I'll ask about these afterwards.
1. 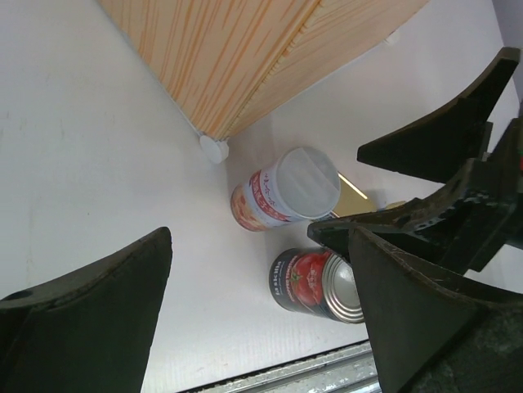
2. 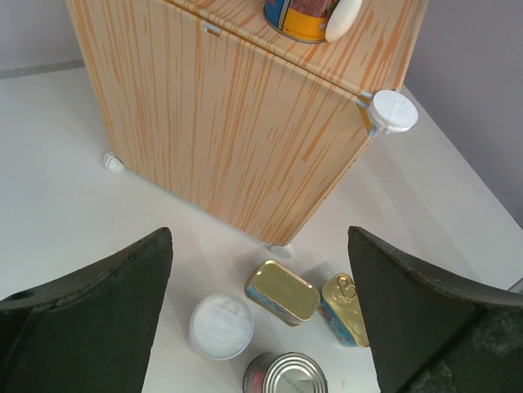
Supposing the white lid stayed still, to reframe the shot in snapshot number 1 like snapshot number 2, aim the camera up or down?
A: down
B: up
B

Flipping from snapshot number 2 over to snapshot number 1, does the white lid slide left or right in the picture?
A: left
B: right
B

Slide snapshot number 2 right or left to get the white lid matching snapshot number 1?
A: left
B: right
B

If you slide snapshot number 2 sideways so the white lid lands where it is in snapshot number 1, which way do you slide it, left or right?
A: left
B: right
B

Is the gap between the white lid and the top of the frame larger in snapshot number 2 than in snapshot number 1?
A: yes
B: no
A

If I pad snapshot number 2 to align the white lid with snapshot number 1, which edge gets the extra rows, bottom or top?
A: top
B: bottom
B

